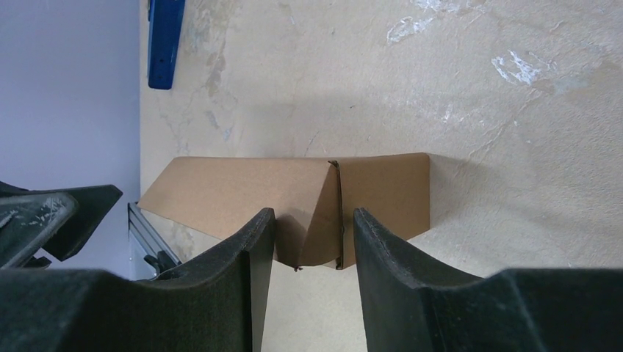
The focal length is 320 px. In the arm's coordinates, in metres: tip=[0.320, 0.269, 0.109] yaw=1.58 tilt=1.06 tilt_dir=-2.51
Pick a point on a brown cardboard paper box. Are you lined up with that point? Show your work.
Brown cardboard paper box: at (209, 192)
Spot straight below the gripper: (314, 213)
Gap right in the picture ≈ -0.084 m
Gap up in the picture ≈ 0.003 m
Picture right, in the arm's axes = (cos(yaw), sin(yaw)) = (cos(1.58), sin(1.58)) = (-0.009, 1.000)
Picture up, in the arm's axes = (-sin(yaw), cos(yaw)) = (-1.000, -0.009)
Move = gap right × picture right + gap up × picture up = -0.084 × (-0.009, 1.000) + 0.003 × (-1.000, -0.009) = (-0.002, -0.084) m
Target = tip + move = (0.320, 0.269) + (-0.002, -0.084) = (0.318, 0.185) m
Distance to move = √((-0.002)² + (-0.084)²) = 0.084 m
Lined up (within 0.02 m)? 0.084 ≥ 0.02, so no
